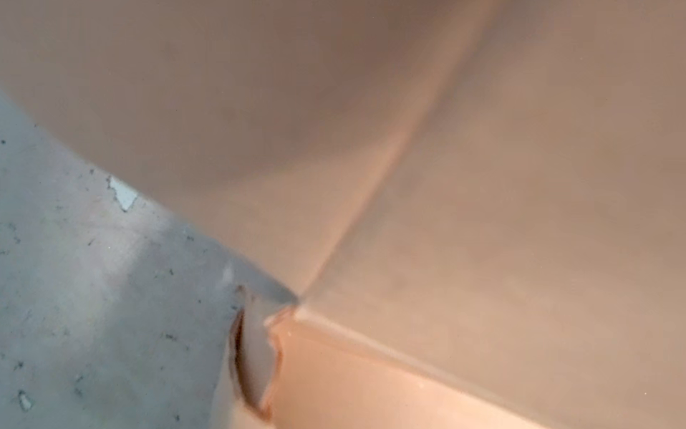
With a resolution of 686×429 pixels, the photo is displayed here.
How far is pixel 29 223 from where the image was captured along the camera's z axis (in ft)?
0.342

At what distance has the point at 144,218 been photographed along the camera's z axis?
0.345ft

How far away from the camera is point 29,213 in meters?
0.104

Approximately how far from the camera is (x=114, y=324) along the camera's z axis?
10.7 centimetres

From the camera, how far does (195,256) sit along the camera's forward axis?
10.6cm

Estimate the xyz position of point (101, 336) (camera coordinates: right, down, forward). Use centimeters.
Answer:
(-5.8, 2.8, 10.7)

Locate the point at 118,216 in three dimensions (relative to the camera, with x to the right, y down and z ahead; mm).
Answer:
(-53, 1, 105)

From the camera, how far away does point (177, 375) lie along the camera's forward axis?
0.109 metres

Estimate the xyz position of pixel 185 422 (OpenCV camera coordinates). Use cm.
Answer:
(-3.7, 4.6, 10.9)

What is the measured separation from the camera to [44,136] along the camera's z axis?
0.336 feet

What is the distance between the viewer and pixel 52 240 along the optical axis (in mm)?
105

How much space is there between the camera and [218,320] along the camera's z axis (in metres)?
0.108
